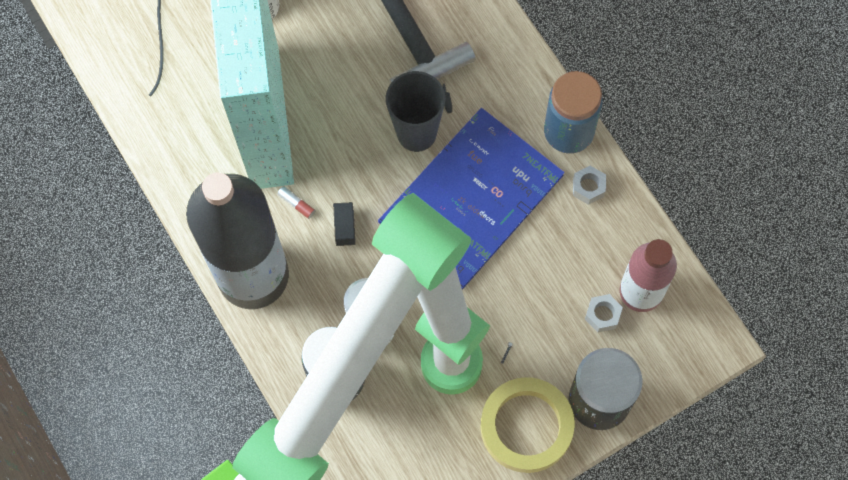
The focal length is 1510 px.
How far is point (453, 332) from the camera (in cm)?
154.4
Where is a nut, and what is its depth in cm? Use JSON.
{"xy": [594, 176], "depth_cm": 185.8}
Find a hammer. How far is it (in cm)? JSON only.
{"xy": [422, 46], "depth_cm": 190.2}
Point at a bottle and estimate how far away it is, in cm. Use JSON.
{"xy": [238, 239], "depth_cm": 159.5}
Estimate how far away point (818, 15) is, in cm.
263.1
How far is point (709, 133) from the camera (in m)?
2.56
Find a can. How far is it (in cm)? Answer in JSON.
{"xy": [605, 388], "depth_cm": 167.6}
